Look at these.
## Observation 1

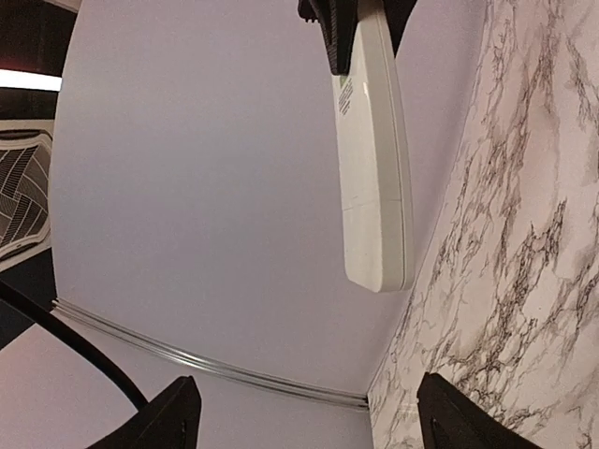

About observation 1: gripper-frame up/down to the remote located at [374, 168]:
Up: 6 cm
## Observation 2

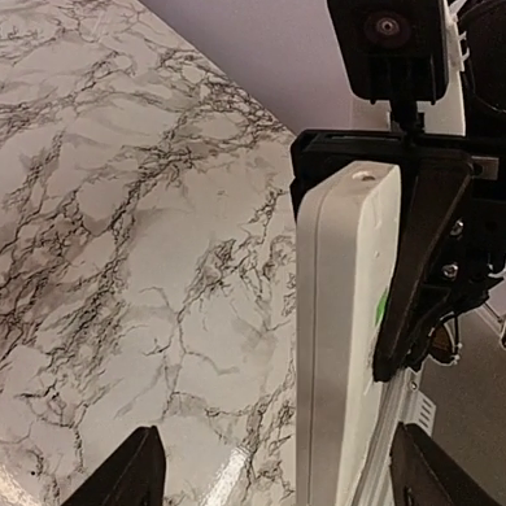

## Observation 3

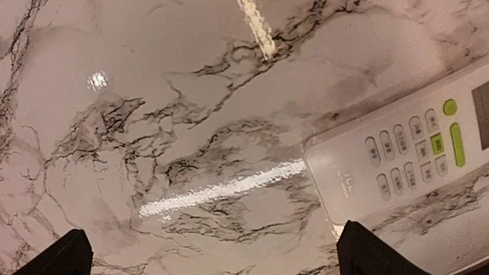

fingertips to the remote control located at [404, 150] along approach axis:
4 cm
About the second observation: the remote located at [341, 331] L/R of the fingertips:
Right
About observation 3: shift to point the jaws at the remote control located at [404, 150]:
Right: 10 cm, up: 1 cm
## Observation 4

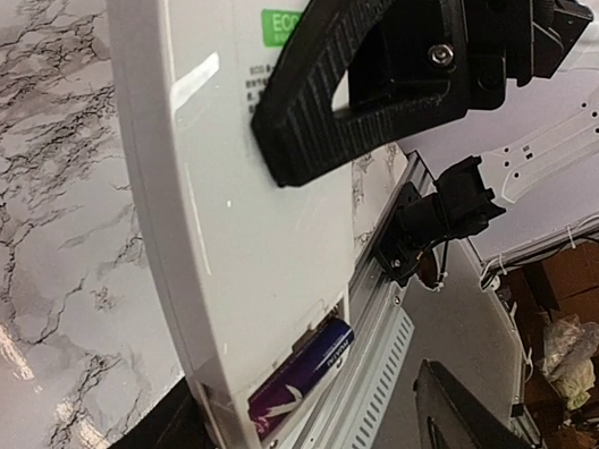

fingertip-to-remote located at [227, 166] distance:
7 cm
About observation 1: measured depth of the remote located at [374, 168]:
12 cm
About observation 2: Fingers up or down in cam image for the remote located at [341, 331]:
Up
